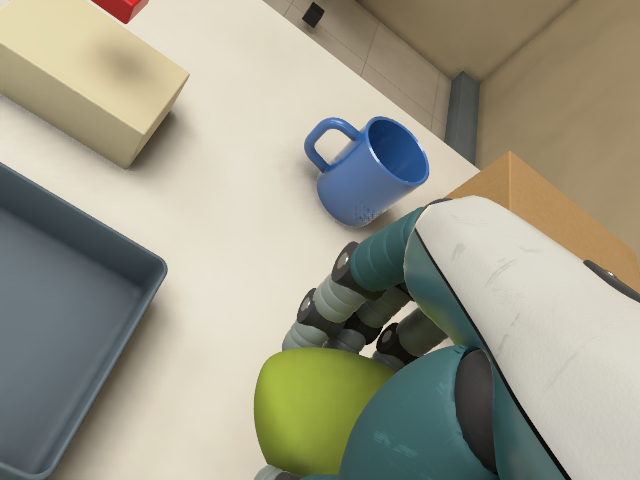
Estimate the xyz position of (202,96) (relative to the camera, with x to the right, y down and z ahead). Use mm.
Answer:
(-116, -142, 526)

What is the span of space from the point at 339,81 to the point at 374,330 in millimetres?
526

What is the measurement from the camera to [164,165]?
1.512ft

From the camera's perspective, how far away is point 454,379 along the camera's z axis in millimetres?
96

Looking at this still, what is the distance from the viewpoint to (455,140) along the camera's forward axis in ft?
7.557

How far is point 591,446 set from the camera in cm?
7.0

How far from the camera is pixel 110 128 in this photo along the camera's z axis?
0.404 metres

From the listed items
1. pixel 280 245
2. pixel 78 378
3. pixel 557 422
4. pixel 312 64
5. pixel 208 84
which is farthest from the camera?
pixel 312 64

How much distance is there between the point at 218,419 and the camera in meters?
0.383

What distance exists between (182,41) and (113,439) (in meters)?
0.391

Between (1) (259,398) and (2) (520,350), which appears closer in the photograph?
(2) (520,350)

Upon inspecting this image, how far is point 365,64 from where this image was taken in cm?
232.9

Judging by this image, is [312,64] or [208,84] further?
[312,64]

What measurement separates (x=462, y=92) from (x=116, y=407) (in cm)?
249.6

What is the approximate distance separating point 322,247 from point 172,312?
172mm

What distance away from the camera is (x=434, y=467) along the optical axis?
94 mm

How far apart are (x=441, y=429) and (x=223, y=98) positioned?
497mm

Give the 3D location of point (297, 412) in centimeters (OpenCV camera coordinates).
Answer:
(-0.7, 5.2, 16.1)

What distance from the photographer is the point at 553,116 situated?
198.8cm

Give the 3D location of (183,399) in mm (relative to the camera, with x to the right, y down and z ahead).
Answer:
(-96, 113, 376)

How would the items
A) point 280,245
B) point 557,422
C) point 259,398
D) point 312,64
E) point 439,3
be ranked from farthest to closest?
point 439,3, point 312,64, point 280,245, point 259,398, point 557,422

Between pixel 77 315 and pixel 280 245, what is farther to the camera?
pixel 280 245

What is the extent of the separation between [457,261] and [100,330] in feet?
1.022
